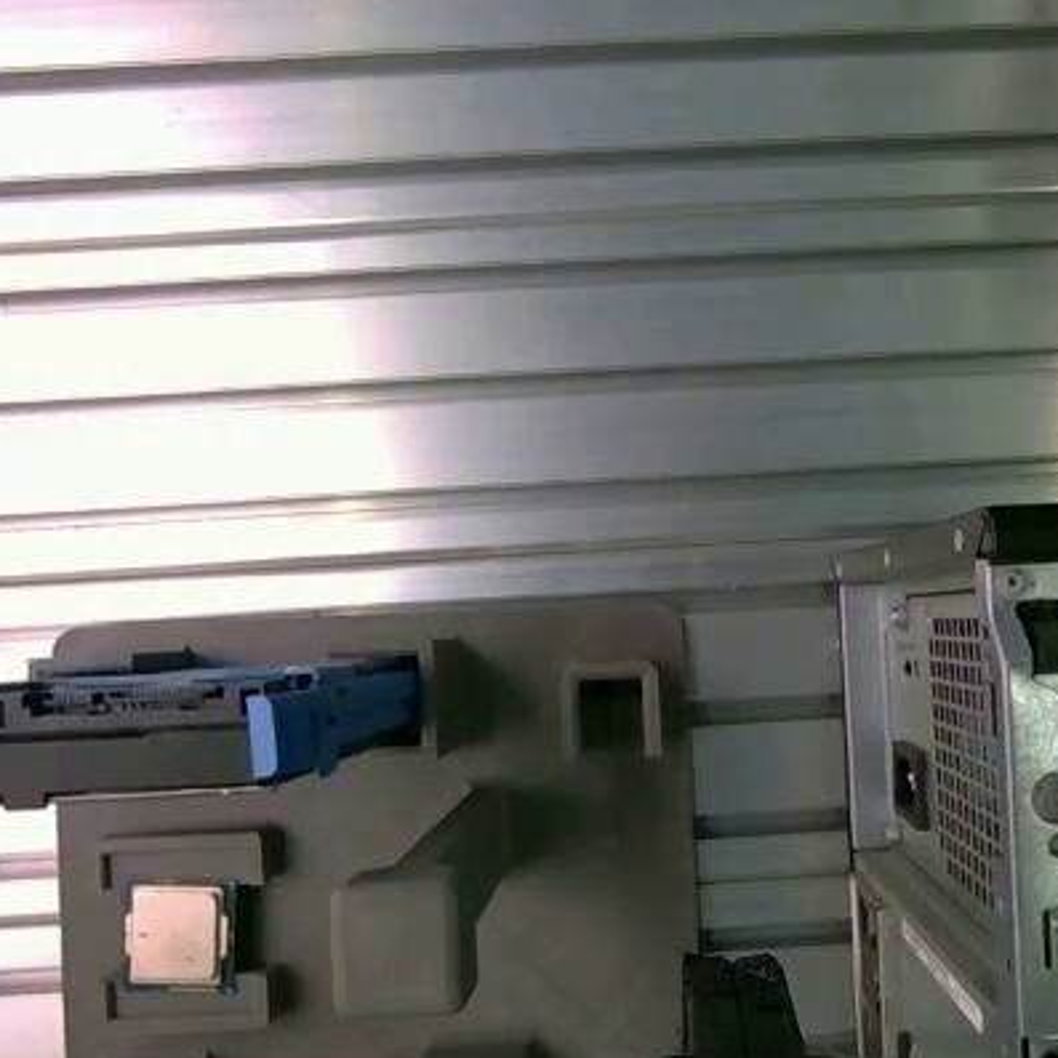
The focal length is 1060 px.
**Question:** Width across the square silver chip, please. A rough figure will do.
**Answer:** 34 mm

**Question:** Give me the depth of the square silver chip. A rough figure will do.
**Answer:** 346 mm

